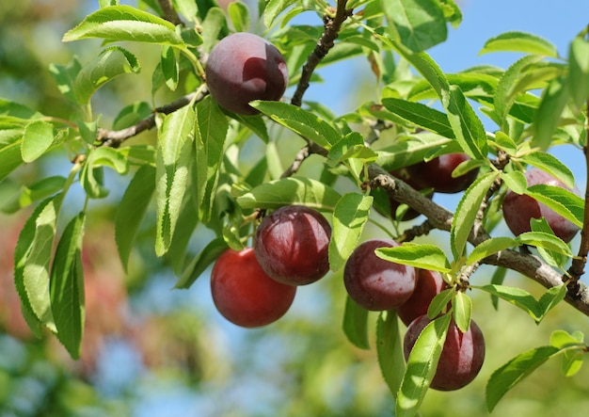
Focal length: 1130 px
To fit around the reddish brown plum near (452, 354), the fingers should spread 1.8 in.
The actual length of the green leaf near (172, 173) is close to 3.2 in.
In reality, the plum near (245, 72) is 1.8 in wide.
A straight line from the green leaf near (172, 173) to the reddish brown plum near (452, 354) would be 7.3 in long.
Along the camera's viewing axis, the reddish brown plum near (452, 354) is 24.7 in out.
